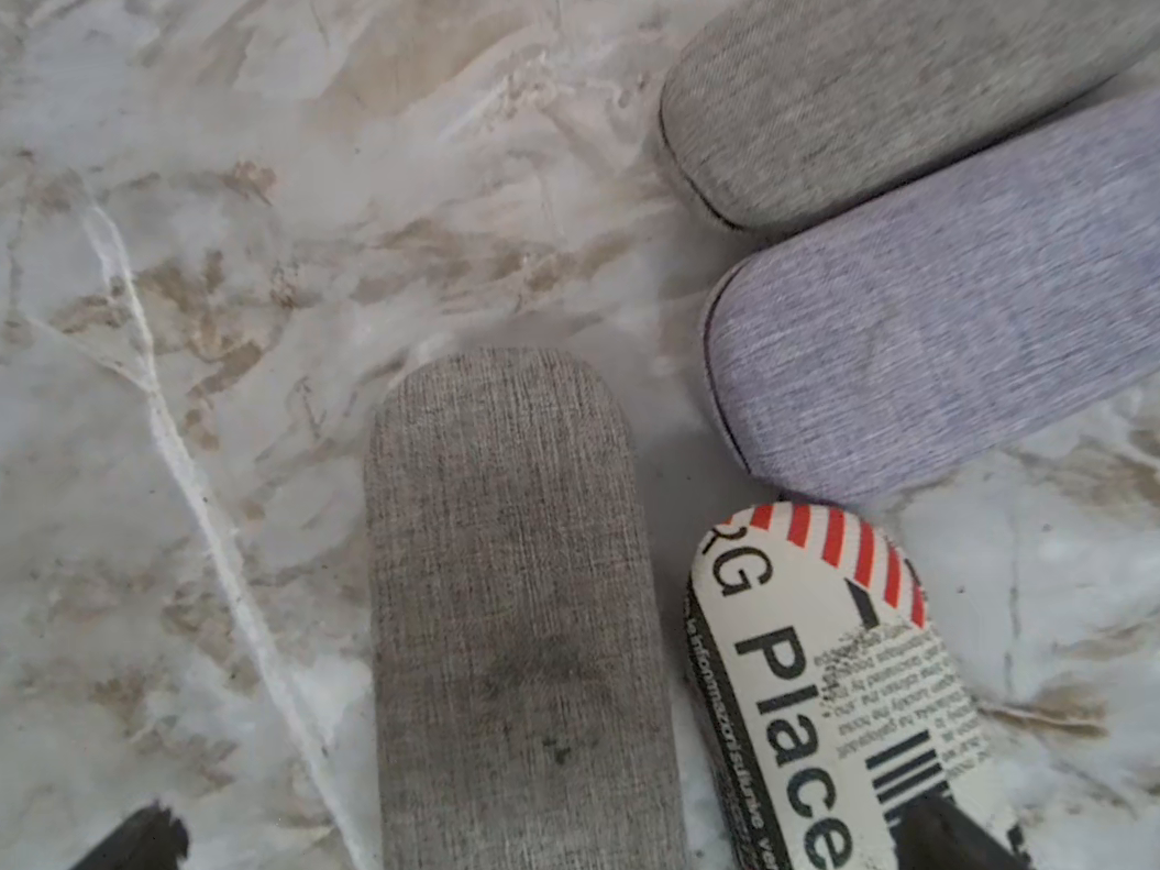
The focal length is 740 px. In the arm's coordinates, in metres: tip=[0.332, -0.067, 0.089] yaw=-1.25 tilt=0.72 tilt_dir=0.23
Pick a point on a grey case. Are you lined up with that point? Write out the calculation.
Grey case: pixel (520, 649)
Spot straight below the gripper: (515, 767)
Error right in the picture: about 0.001 m
Error up in the picture: about 0.021 m
Picture right, in the arm's axes = (cos(yaw), sin(yaw)) = (cos(-1.25), sin(-1.25)) = (0.315, -0.949)
Picture up, in the arm's axes = (-sin(yaw), cos(yaw)) = (0.949, 0.315)
Move = error right * picture right + error up * picture up = 0.001 * (0.315, -0.949) + 0.021 * (0.949, 0.315) = (0.020, 0.006) m
Goal = tip + move = (0.332, -0.067) + (0.020, 0.006) = (0.352, -0.061) m
Length of the move = sqrt(0.020^2 + 0.006^2) = 0.021 m
Lined up (within 0.02 m)? 0.021 >= 0.02, so no
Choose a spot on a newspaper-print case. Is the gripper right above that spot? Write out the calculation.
Newspaper-print case: pixel (816, 742)
Spot straight below the gripper: (515, 767)
Error right in the picture: about 0.058 m
Error up in the picture: about 0.004 m
Picture right, in the arm's axes = (cos(yaw), sin(yaw)) = (cos(-1.25), sin(-1.25)) = (0.315, -0.949)
Picture up, in the arm's axes = (-sin(yaw), cos(yaw)) = (0.949, 0.315)
Move = error right * picture right + error up * picture up = 0.058 * (0.315, -0.949) + 0.004 * (0.949, 0.315) = (0.022, -0.054) m
Goal = tip + move = (0.332, -0.067) + (0.022, -0.054) = (0.354, -0.121) m
Length of the move = sqrt(0.022^2 + (-0.054)^2) = 0.058 m
Lined up (within 0.02 m)? 0.058 >= 0.02, so no
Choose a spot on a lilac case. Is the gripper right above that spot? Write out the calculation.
Lilac case: pixel (1011, 285)
Spot straight below the gripper: (515, 767)
Error right in the picture: about 0.114 m
Error up in the picture: about 0.096 m
Picture right, in the arm's axes = (cos(yaw), sin(yaw)) = (cos(-1.25), sin(-1.25)) = (0.315, -0.949)
Picture up, in the arm's axes = (-sin(yaw), cos(yaw)) = (0.949, 0.315)
Move = error right * picture right + error up * picture up = 0.114 * (0.315, -0.949) + 0.096 * (0.949, 0.315) = (0.127, -0.078) m
Goal = tip + move = (0.332, -0.067) + (0.127, -0.078) = (0.459, -0.145) m
Length of the move = sqrt(0.127^2 + (-0.078)^2) = 0.149 m
Lined up (within 0.02 m)? 0.149 >= 0.02, so no
